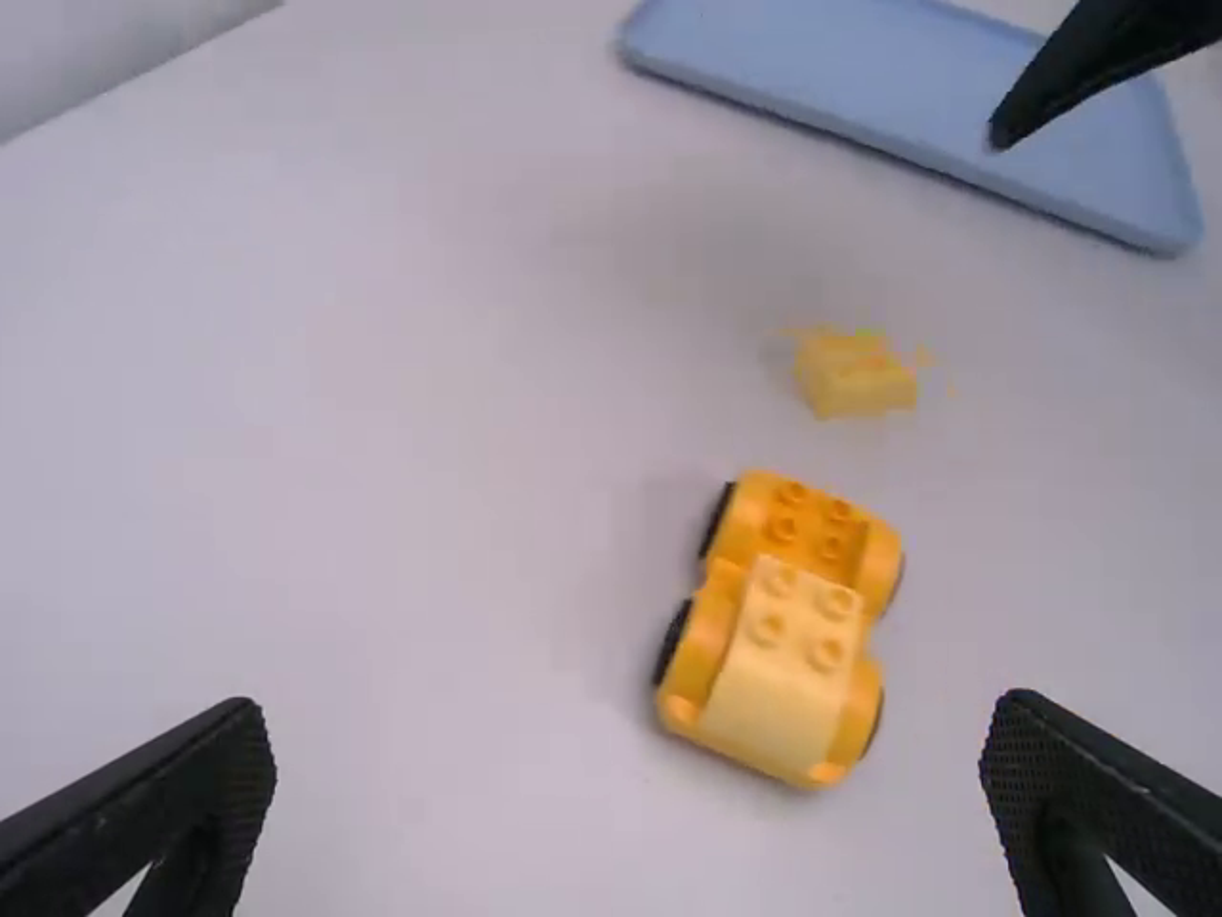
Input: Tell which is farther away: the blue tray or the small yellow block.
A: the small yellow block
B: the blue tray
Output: B
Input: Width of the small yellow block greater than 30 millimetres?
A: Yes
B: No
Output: A
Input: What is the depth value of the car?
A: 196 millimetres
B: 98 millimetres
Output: A
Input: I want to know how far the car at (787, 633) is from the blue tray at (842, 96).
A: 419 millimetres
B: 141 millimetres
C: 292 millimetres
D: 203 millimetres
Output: A
